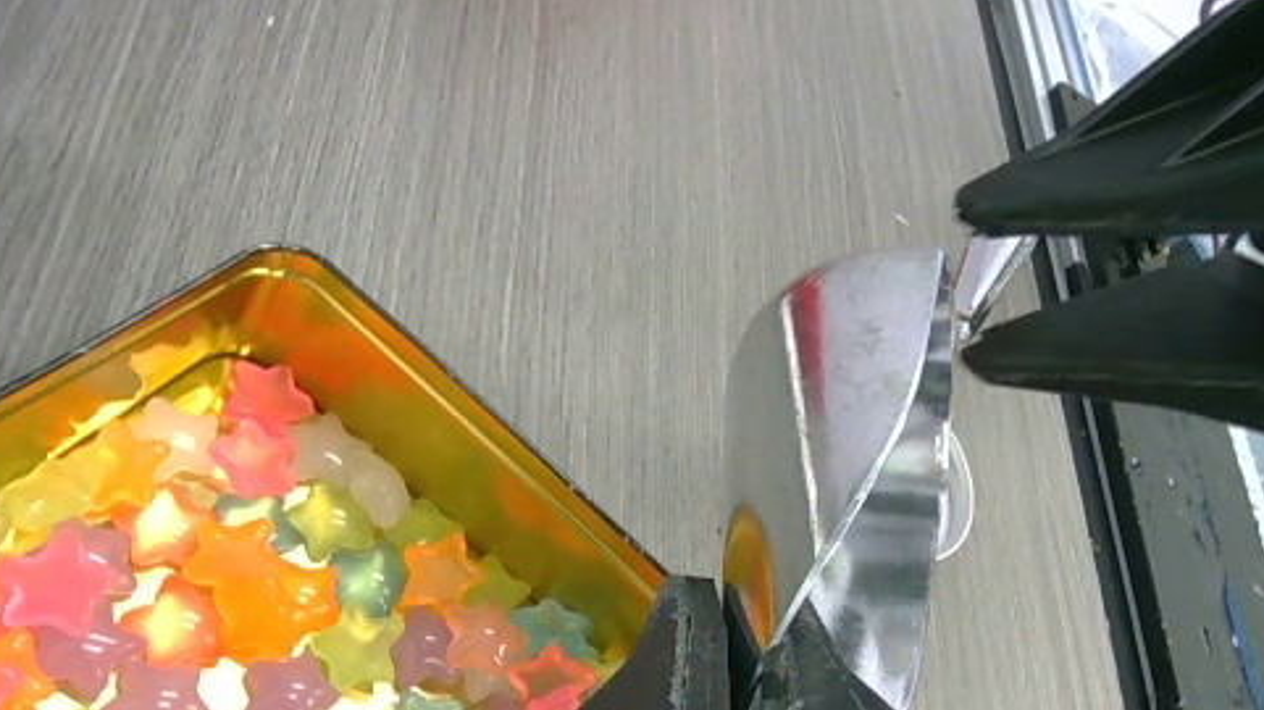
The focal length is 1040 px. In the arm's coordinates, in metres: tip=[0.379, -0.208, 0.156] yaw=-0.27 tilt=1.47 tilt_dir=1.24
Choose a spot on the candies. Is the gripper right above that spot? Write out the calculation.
Candies: pixel (182, 611)
Going straight down, the gripper lands at: (741, 610)
Offset right in the image ≈ -0.067 m
Offset up in the image ≈ 0.034 m
Image right, in the arm's axes = (cos(yaw), sin(yaw)) = (cos(-0.27), sin(-0.27)) = (0.964, -0.267)
Image up, in the arm's axes = (-sin(yaw), cos(yaw)) = (0.267, 0.964)
Move = offset right · image right + offset up · image up = -0.067 · (0.964, -0.267) + 0.034 · (0.267, 0.964) = (-0.056, 0.051) m
New position = tip + move = (0.379, -0.208) + (-0.056, 0.051) = (0.323, -0.157) m
Distance to move = √((-0.056)² + 0.051²) = 0.076 m
Lined up (within 0.02 m)? 0.076 ≥ 0.02, so no
